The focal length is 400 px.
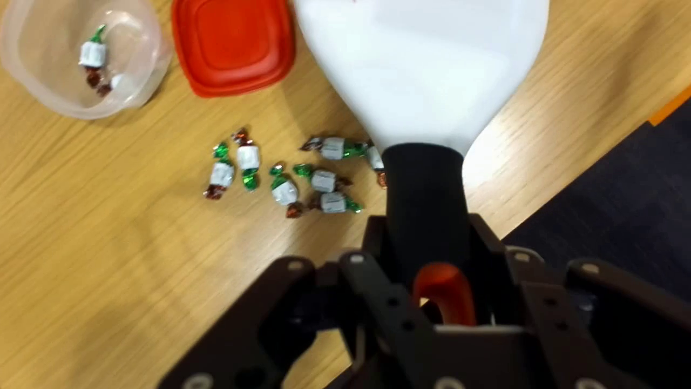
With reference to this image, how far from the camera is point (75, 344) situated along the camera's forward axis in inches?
16.41

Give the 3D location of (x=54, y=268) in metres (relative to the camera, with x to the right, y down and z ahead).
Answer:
(-0.307, 0.076, 0.414)

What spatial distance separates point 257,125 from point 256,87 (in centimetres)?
3.6

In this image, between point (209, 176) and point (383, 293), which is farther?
point (209, 176)

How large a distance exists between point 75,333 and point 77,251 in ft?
0.28

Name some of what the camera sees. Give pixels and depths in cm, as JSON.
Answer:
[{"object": "red lid", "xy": [231, 44], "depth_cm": 38.5}]

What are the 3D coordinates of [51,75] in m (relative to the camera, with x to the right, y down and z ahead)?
(-0.276, -0.111, 0.367)

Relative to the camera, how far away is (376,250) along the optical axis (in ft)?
0.45

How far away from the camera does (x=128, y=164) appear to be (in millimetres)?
404

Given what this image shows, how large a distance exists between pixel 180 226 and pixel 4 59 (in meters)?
0.20

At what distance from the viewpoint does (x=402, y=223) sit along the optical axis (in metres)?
0.15

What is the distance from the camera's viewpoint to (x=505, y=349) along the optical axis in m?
0.09

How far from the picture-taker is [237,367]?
81 mm

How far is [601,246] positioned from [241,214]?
110.6 centimetres

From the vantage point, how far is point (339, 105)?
0.39 m

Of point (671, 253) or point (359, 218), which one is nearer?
point (359, 218)

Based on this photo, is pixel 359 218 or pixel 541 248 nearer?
pixel 359 218

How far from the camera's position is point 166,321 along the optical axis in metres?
0.41
